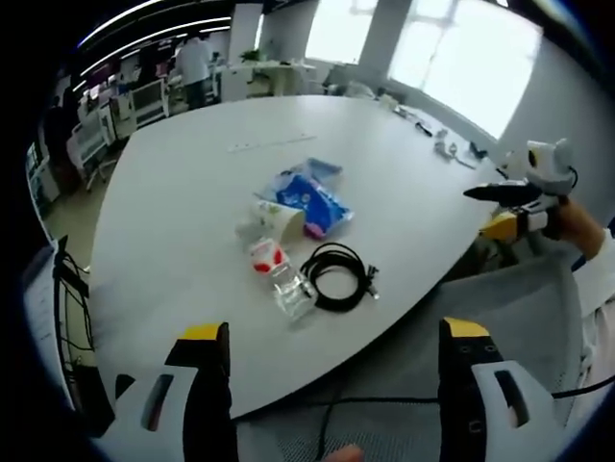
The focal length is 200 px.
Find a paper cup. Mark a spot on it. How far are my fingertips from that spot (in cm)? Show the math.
Where the fingertips would meet: pixel (323, 316), depth: about 12.4 cm
Paper cup: pixel (282, 220), depth: about 30.9 cm
Forward = object depth - fingertip depth = 30.9 - 12.4 = 18.5 cm
Right of the fingertips: about -6.6 cm
Down from the fingertips: about -7.6 cm
Distance = sqrt(forward^2 + right^2 + down^2) = sqrt(18.5^2 + (-6.6)^2 + (-7.6)^2) = 21.1 cm
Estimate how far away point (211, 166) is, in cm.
45.6
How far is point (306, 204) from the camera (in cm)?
39.7
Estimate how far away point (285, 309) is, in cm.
27.4
